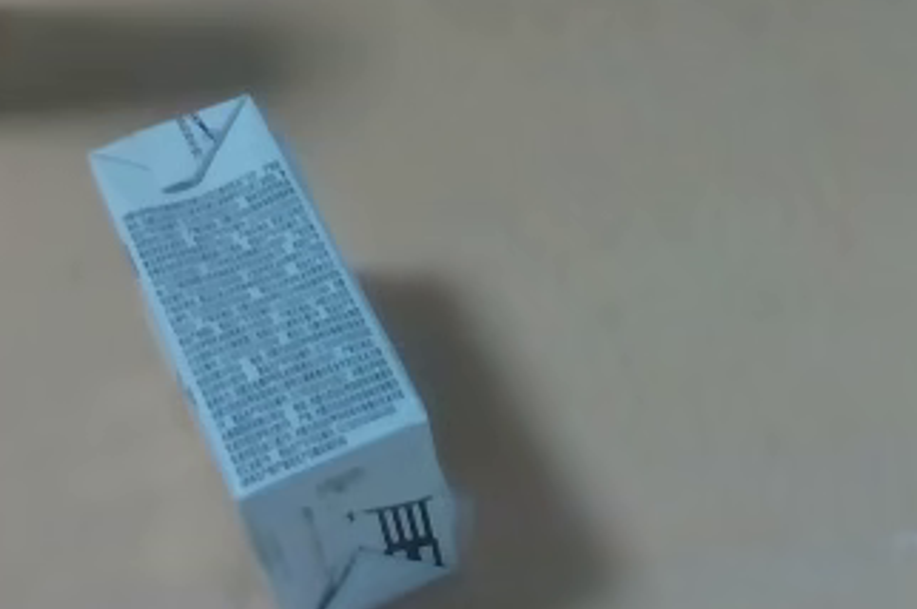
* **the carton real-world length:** 12.2 cm
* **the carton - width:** 4.1 cm
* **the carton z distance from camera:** 35.8 cm
